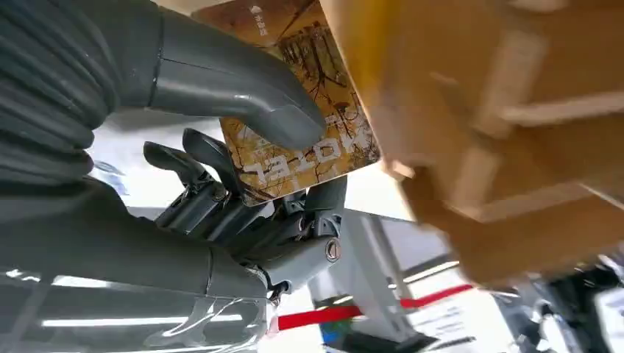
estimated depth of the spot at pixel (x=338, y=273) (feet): 4.7
